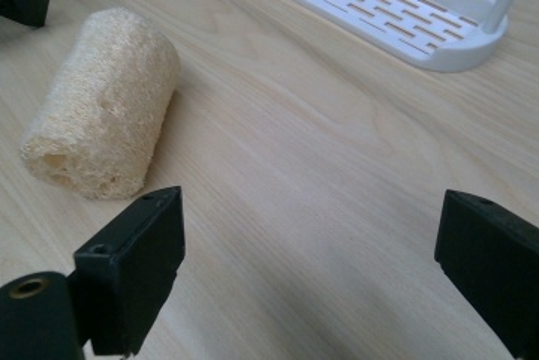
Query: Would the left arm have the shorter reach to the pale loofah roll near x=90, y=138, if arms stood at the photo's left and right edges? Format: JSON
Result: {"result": "yes"}
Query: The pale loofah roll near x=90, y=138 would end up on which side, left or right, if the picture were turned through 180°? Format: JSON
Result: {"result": "right"}
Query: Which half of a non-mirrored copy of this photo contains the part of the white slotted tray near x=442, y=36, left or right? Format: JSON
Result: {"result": "right"}
